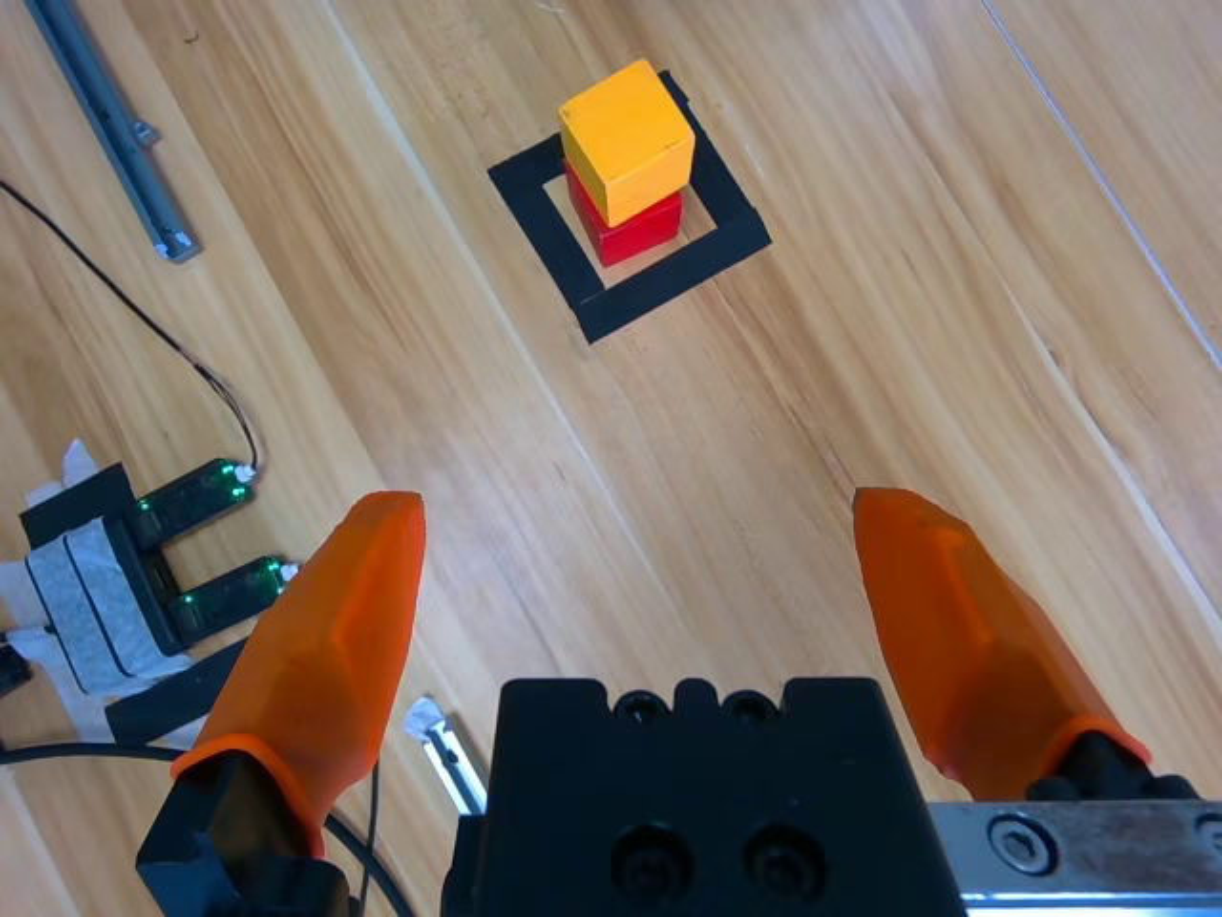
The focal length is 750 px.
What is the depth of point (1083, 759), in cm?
9.1
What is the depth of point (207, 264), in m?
0.368
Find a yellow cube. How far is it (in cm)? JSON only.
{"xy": [625, 134], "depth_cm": 28.8}
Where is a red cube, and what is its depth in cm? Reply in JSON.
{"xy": [655, 224], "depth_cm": 33.8}
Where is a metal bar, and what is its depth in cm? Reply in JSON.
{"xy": [125, 138], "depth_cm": 35.9}
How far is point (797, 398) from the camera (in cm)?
35.9
